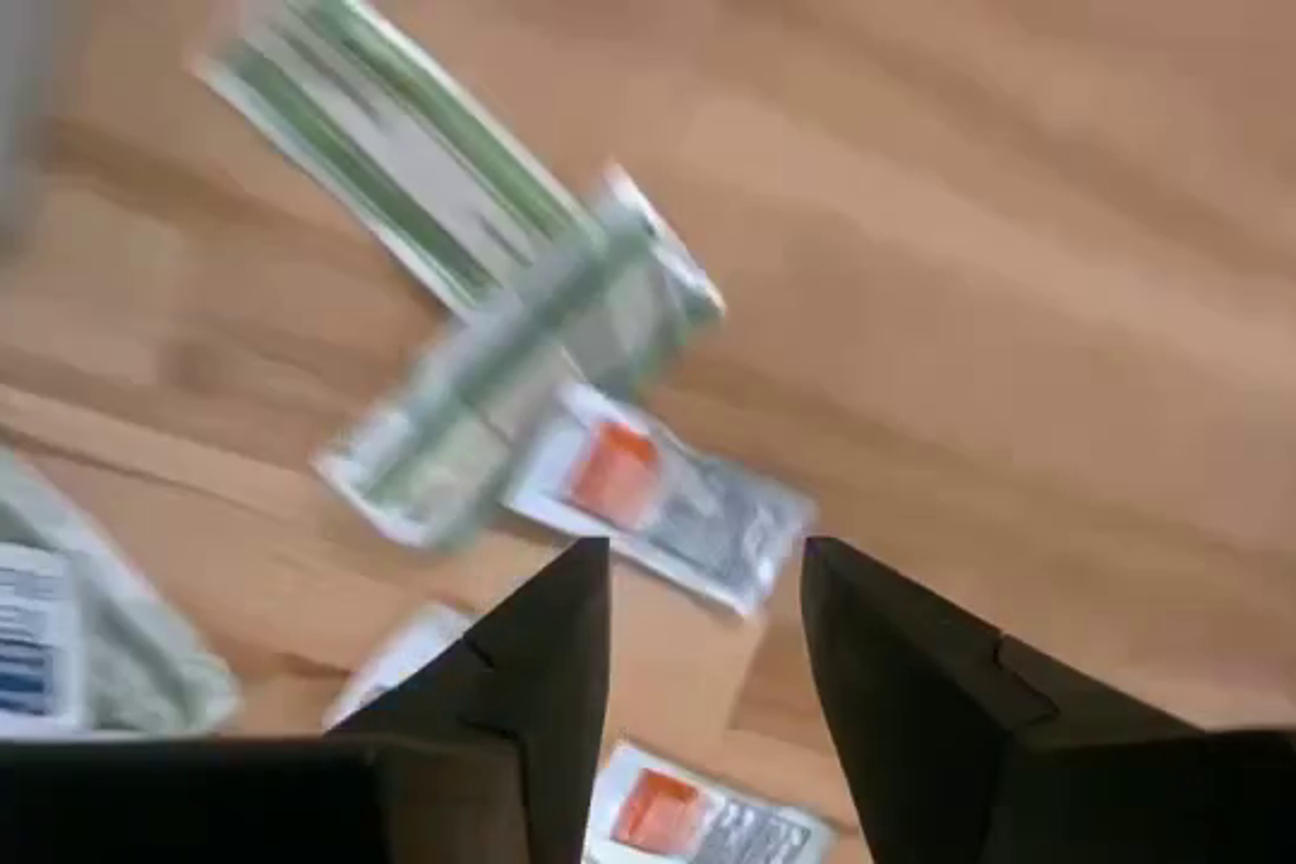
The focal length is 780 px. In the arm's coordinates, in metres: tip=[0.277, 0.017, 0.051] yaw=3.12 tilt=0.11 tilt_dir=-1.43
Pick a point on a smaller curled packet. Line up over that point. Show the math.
Smaller curled packet: pixel (706, 519)
Spot straight below the gripper: (697, 441)
Offset right in the image ≈ 0.002 m
Offset up in the image ≈ -0.019 m
Image right, in the arm's axes = (cos(yaw), sin(yaw)) = (cos(3.12), sin(3.12)) = (-1.000, 0.022)
Image up, in the arm's axes = (-sin(yaw), cos(yaw)) = (-0.022, -1.000)
Move = offset right × image right + offset up × image up = 0.002 × (-1.000, 0.022) + (-0.019) × (-0.022, -1.000) = (-0.002, 0.019) m
New position = tip + move = (0.277, 0.017) + (-0.002, 0.019) = (0.275, 0.036) m
Length of the move = √((-0.002)² + 0.019²) = 0.019 m
Lined up to begin with (within 0.02 m)? 0.019 < 0.02, so yes
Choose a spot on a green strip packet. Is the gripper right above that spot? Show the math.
Green strip packet: pixel (610, 303)
Spot straight below the gripper: (697, 441)
Offset right in the image ≈ -0.019 m
Offset up in the image ≈ 0.031 m
Image right, in the arm's axes = (cos(yaw), sin(yaw)) = (cos(3.12), sin(3.12)) = (-1.000, 0.022)
Image up, in the arm's axes = (-sin(yaw), cos(yaw)) = (-0.022, -1.000)
Move = offset right × image right + offset up × image up = -0.019 × (-1.000, 0.022) + 0.031 × (-0.022, -1.000) = (0.018, -0.031) m
New position = tip + move = (0.277, 0.017) + (0.018, -0.031) = (0.295, -0.014) m
Length of the move = √(0.018² + (-0.031)²) = 0.036 m
Lined up (within 0.02 m)? 0.036 ≥ 0.02, so no
